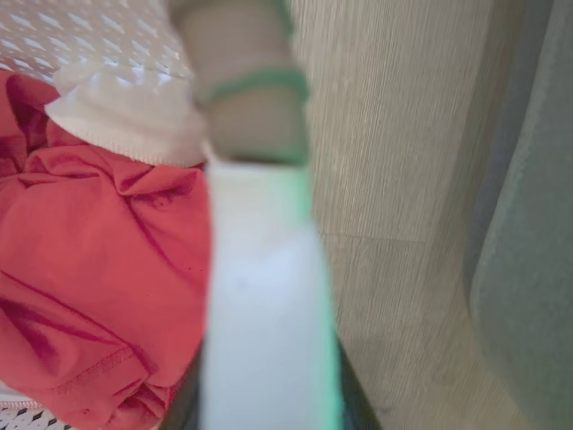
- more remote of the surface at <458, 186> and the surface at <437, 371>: the surface at <437, 371>
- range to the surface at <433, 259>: 13.4 in
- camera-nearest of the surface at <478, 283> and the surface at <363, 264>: the surface at <478, 283>
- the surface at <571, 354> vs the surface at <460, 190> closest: the surface at <571, 354>
